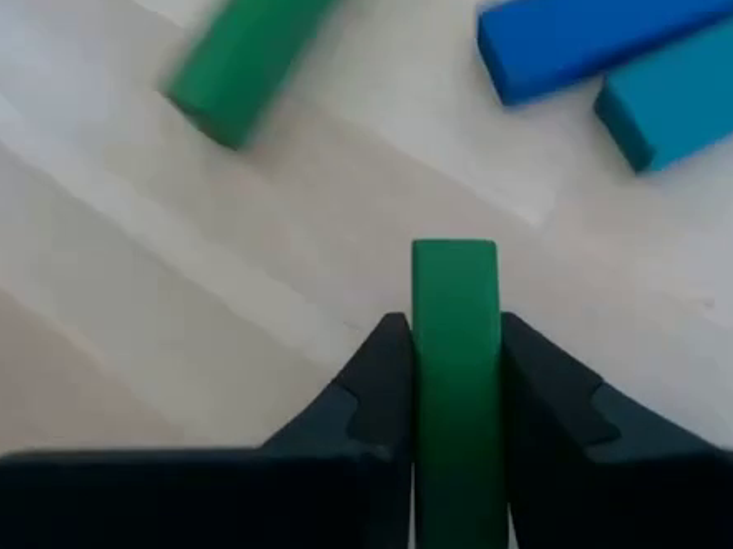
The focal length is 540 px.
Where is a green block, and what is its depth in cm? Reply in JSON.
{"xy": [228, 80], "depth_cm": 14.0}
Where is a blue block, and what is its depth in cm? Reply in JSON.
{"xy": [712, 83], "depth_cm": 12.9}
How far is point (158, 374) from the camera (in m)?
0.141
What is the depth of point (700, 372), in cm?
12.6
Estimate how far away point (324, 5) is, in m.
0.153
